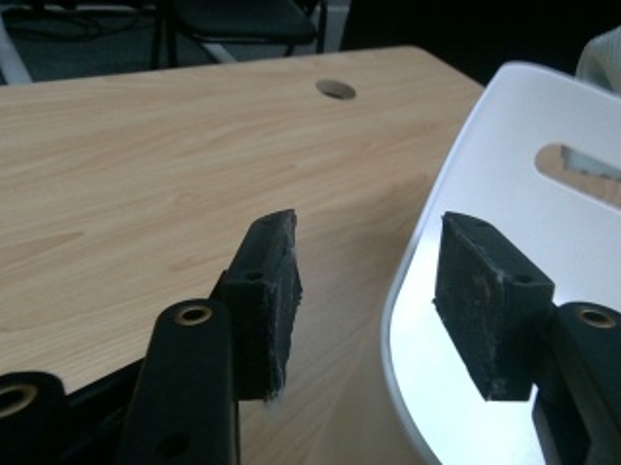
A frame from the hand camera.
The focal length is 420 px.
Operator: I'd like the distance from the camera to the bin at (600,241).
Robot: Around 268 mm
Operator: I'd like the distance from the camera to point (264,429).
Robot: Around 214 mm
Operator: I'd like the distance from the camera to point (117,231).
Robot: Around 286 mm
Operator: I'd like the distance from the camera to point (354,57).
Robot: Around 591 mm
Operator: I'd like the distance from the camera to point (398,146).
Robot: Around 439 mm
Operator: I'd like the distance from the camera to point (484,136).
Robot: Around 246 mm
